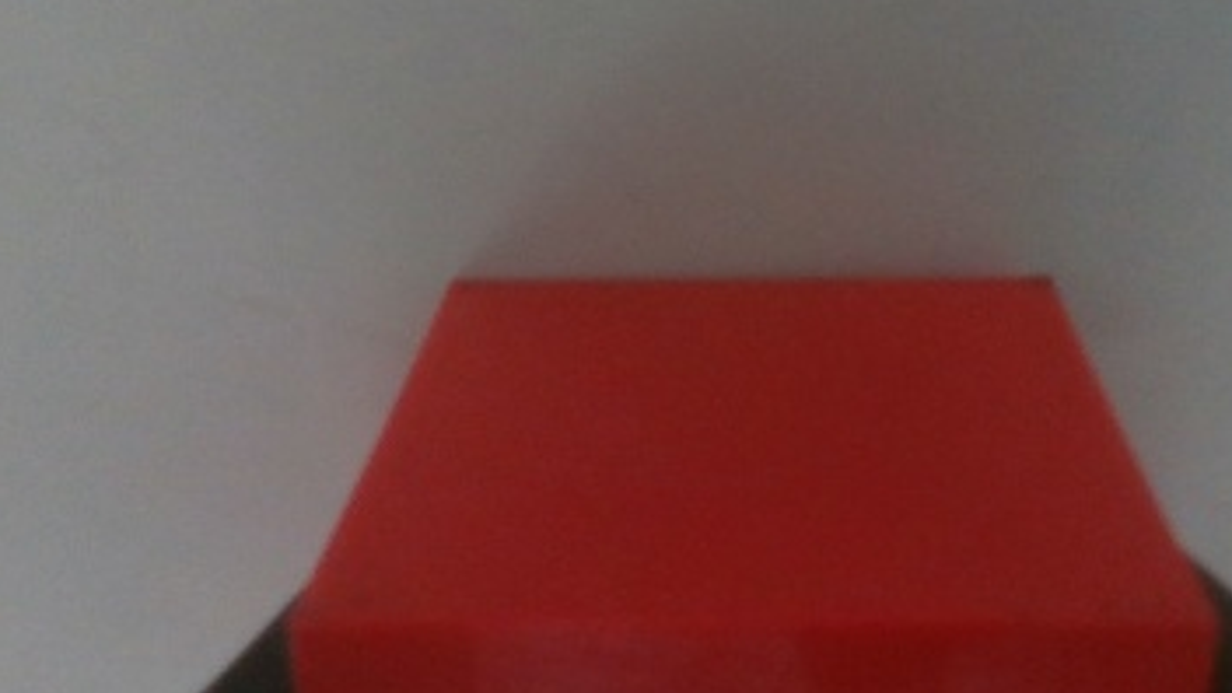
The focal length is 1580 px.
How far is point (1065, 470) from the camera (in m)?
0.109
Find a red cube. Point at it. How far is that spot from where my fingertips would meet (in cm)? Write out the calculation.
Where the fingertips would meet: at (762, 689), depth ≈ 11.9 cm
Red cube: at (754, 624), depth ≈ 8.8 cm
Forward = object depth − fingertip depth = 8.8 − 11.9 = -3.1 cm
Right of the fingertips ≈ -0.2 cm
Down from the fingertips ≈ -1.2 cm
Straight-line distance = √(forward² + right² + down²) = √((-3.1)² + (-0.2)² + (-1.2)²) = 3.3 cm
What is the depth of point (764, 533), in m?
0.097
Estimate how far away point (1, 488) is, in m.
0.132
